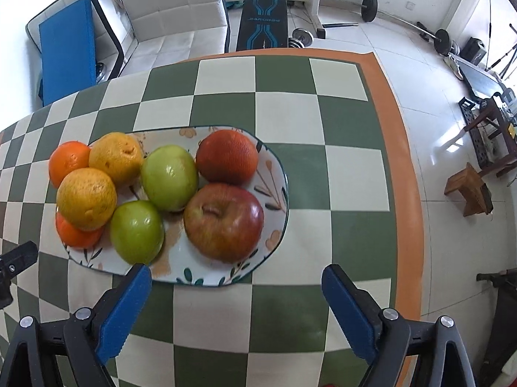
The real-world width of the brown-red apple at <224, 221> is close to 6.0cm.
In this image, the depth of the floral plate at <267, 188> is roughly 21.0cm.
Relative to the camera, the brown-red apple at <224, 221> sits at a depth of 16.0cm.
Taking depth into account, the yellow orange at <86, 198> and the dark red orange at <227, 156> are 11.9cm apart.
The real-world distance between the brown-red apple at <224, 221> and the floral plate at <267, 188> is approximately 6.8cm.
